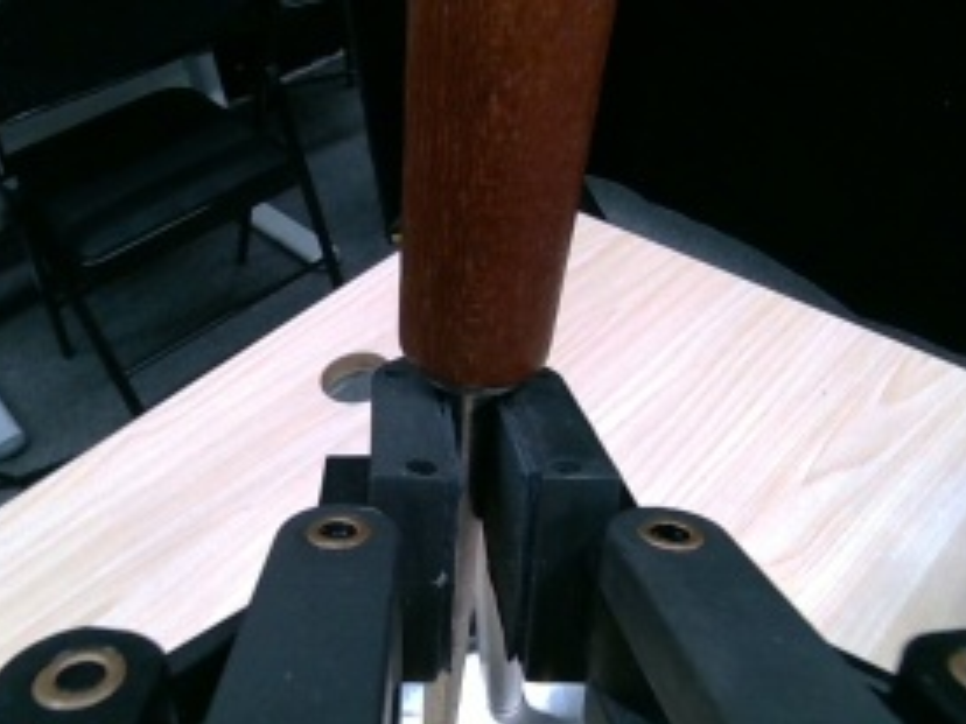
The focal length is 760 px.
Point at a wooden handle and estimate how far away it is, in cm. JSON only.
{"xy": [505, 54], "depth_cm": 7.6}
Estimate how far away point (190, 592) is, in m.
0.41
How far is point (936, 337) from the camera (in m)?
1.09
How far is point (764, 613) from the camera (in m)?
0.06
